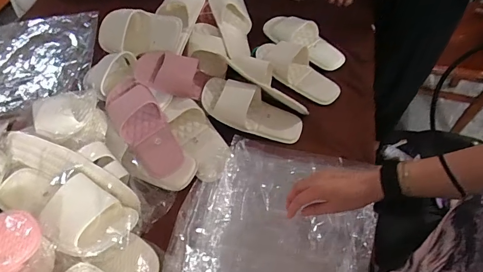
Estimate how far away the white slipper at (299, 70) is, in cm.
85.0
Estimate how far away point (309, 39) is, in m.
0.877
